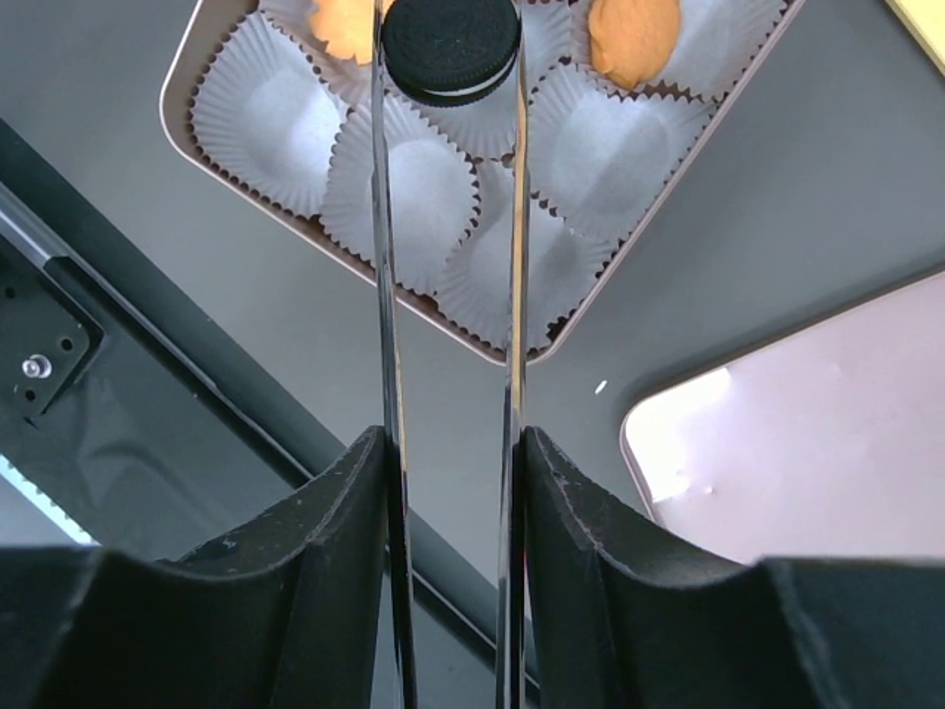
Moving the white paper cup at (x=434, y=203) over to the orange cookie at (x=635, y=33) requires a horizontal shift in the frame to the right.
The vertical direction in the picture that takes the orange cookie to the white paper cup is down.
